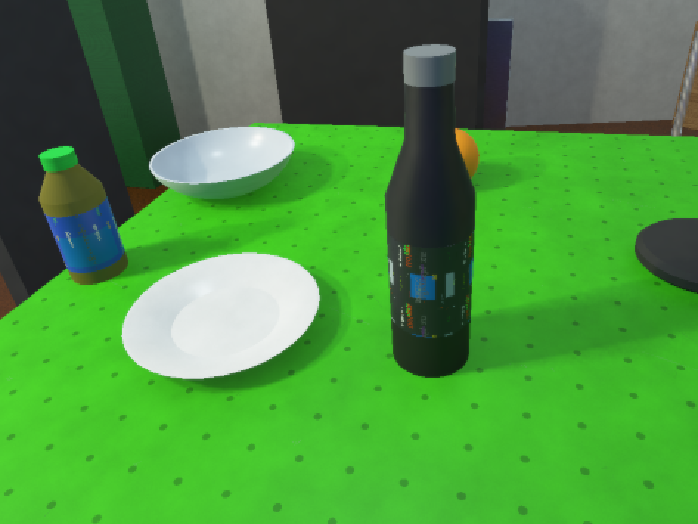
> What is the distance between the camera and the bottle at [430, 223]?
Around 13.2 in.
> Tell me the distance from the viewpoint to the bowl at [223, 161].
Somewhere near 30.1 in.
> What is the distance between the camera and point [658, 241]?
Looks like 19.7 in.
